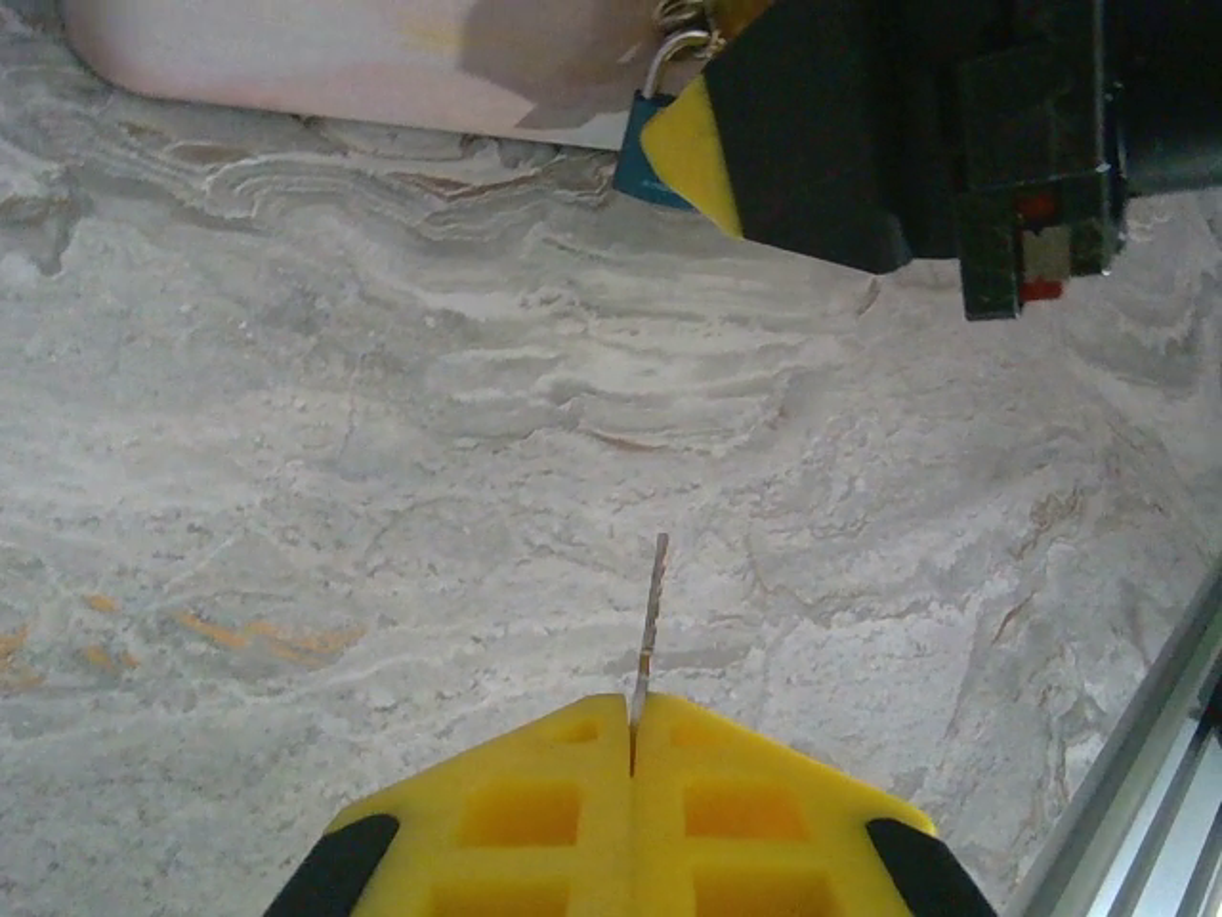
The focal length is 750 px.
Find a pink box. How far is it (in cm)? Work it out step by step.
Pixel: (344, 58)
Edge pixels: (100, 75), (644, 75)
Span in the image = 644 - 100 = 544 px
Actual span ≈ 12.5 cm
Distance = focal length × actual span / span in the image = 750 × 12.5 / 544 = 17.2 cm
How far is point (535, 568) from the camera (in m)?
0.176
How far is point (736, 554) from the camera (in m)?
0.211
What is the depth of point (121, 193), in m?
0.148
